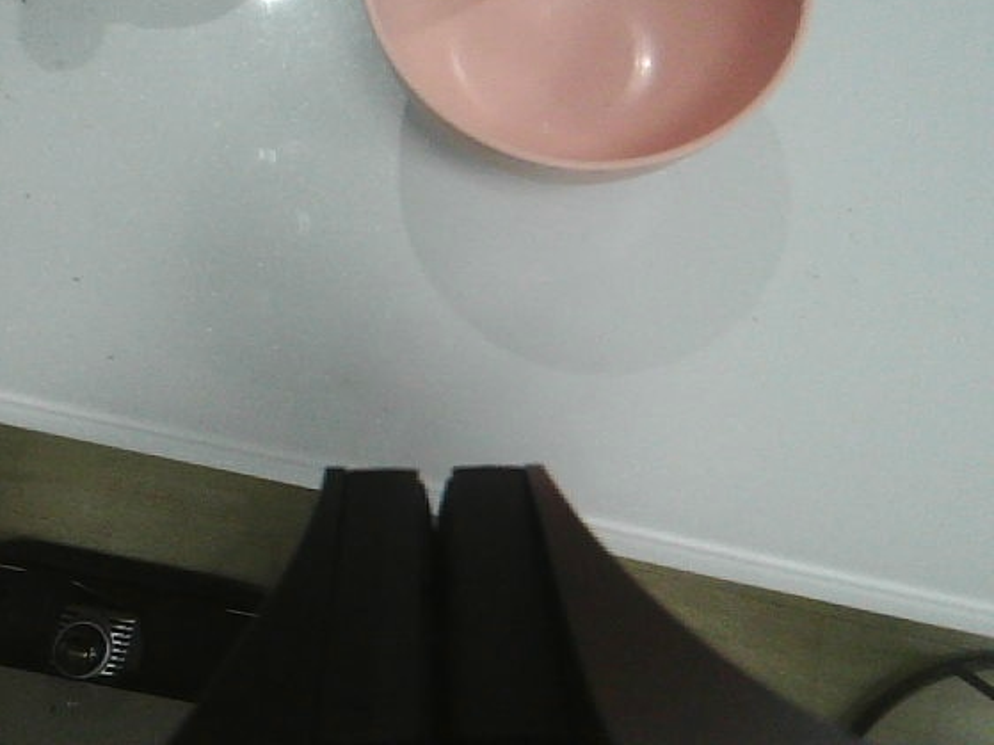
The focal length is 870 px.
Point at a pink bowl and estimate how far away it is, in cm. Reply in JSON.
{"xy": [585, 29], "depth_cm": 29.4}
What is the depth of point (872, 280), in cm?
29.5
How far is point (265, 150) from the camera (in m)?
0.302
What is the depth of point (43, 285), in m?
0.286
